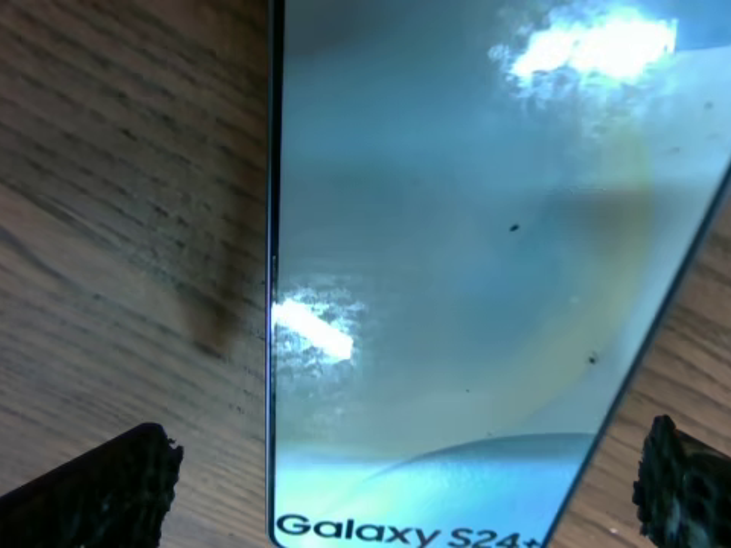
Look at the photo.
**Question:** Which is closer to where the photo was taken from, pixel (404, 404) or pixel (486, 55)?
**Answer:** Pixel (486, 55).

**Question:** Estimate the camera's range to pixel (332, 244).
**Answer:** 91 mm.

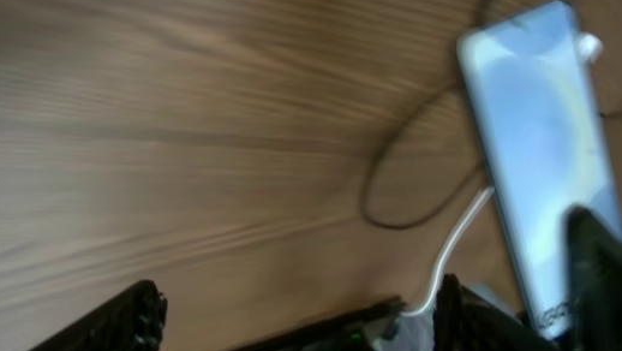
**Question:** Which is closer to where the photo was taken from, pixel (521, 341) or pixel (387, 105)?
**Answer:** Pixel (521, 341).

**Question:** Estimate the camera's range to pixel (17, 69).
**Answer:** 195 mm.

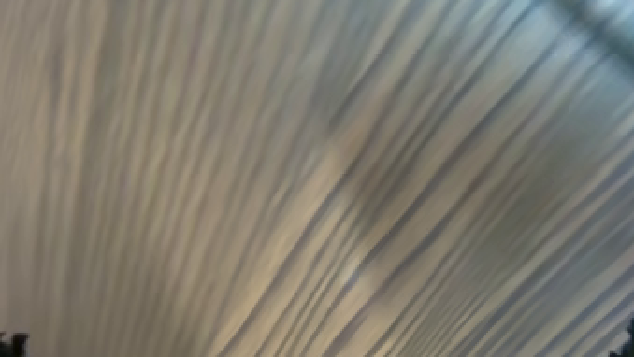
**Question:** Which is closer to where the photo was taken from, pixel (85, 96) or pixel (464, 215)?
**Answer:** Pixel (464, 215).

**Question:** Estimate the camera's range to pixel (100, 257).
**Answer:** 267 mm.

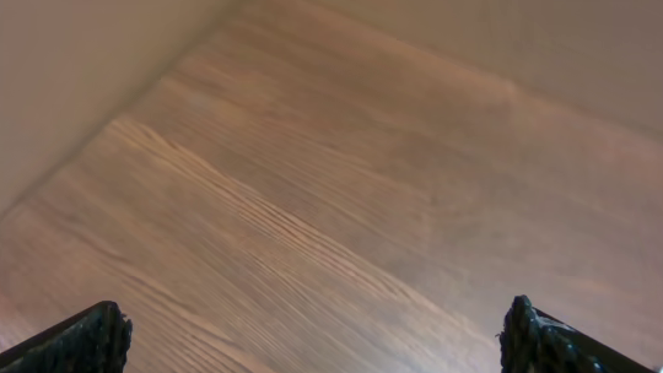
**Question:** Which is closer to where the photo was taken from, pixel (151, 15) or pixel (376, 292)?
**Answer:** Pixel (376, 292).

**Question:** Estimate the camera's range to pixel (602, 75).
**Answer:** 554 mm.

